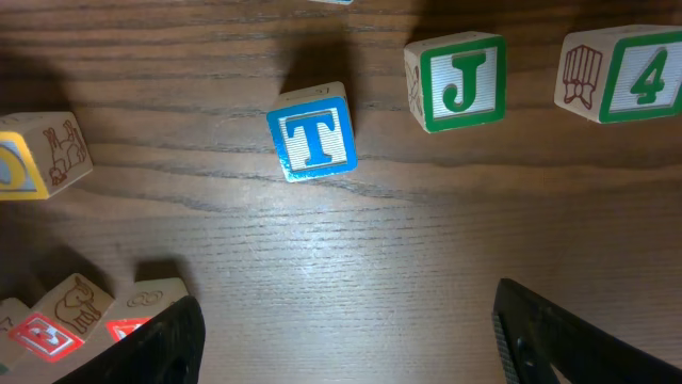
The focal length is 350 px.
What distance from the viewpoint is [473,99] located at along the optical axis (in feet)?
0.410

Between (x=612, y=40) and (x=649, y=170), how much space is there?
9.0 cm

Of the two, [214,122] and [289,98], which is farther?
[214,122]

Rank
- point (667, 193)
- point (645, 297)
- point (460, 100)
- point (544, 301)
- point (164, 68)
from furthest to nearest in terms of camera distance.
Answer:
point (645, 297) > point (667, 193) > point (164, 68) > point (460, 100) > point (544, 301)

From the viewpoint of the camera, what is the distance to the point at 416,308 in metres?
0.214

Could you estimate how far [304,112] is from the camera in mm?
128

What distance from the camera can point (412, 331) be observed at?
22.3 centimetres

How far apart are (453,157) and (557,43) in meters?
0.063

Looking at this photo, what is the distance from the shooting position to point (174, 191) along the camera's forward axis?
0.176 metres

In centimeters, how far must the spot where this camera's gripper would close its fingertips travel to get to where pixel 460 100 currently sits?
8.6

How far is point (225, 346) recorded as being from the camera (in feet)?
0.753

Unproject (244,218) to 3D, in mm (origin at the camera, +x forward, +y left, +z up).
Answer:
(184, 49, -15)

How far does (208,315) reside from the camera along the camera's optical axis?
0.710 ft

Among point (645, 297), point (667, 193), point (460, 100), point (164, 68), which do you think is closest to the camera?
point (460, 100)

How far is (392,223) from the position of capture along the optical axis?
7.28 inches

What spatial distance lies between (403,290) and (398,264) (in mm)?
21

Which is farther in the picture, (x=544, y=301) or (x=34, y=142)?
(x=34, y=142)

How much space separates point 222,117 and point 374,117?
70mm

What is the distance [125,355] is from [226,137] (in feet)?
0.373

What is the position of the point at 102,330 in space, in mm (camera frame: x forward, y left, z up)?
(223, 153, -91)

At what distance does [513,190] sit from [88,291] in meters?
0.243

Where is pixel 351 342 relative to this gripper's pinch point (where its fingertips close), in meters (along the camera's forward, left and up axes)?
(0.133, -0.009, -0.066)

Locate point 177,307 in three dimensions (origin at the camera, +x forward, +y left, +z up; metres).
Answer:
(0.084, 0.039, -0.029)

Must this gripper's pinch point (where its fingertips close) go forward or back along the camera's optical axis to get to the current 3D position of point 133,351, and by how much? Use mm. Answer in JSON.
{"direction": "back", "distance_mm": 28}

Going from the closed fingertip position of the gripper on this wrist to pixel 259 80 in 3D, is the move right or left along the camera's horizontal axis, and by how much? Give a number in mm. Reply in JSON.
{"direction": "left", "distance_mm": 34}

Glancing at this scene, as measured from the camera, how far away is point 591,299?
21.0 centimetres

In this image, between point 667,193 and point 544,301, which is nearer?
point 544,301
